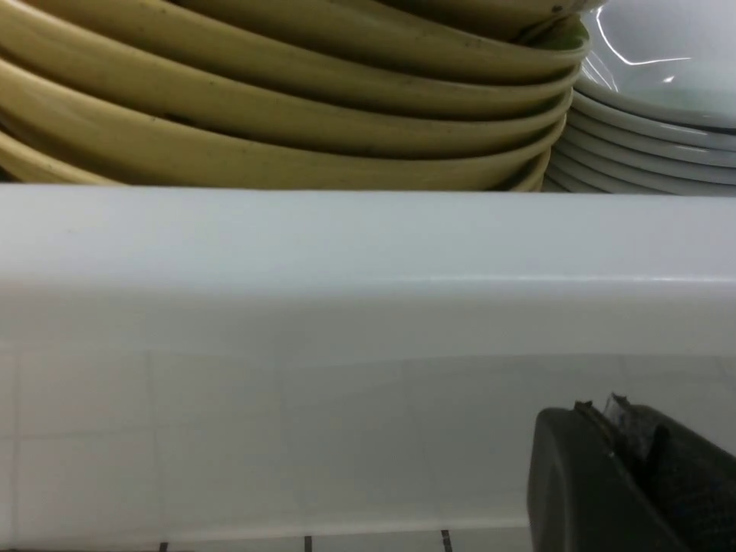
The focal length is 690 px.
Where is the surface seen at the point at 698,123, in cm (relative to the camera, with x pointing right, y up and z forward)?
(10.7, 4.9, 23.2)

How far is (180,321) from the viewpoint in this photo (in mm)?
115

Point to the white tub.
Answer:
(412, 429)

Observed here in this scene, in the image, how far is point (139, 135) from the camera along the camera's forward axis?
0.155 meters

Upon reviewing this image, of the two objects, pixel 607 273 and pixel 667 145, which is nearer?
pixel 607 273

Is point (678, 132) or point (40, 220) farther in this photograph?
point (678, 132)

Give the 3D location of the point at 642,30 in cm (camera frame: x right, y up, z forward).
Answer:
(12.1, 10.8, 31.4)

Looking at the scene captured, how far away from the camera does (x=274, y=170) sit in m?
0.161

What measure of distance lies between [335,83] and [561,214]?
6.0cm

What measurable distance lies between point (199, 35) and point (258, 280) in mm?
63

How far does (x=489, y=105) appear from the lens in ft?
0.576

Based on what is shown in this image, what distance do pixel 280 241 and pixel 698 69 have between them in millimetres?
258

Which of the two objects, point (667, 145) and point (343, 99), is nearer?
point (343, 99)

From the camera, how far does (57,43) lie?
0.484 ft

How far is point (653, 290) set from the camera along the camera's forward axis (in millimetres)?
121

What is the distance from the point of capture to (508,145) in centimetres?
19.2

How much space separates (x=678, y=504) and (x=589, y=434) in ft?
0.048

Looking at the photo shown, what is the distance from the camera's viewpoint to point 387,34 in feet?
0.495
